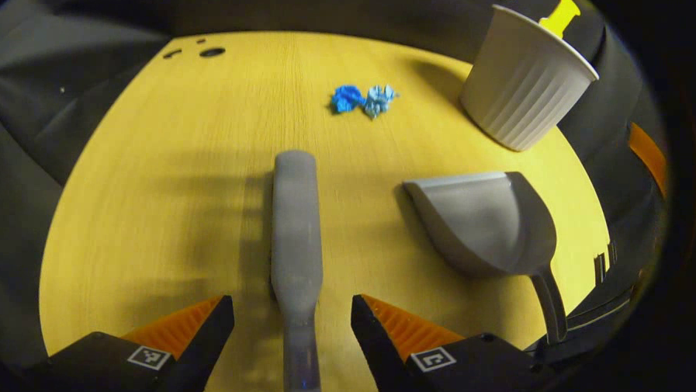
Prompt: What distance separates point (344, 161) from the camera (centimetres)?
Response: 27.9 centimetres

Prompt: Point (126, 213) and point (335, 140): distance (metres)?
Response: 0.258 metres

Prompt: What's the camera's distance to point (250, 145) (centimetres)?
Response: 25.9 centimetres

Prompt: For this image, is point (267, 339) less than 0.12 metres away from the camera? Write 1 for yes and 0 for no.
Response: 0

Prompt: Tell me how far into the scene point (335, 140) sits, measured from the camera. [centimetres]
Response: 29.4 centimetres

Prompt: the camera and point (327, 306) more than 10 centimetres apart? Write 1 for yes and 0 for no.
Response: 1

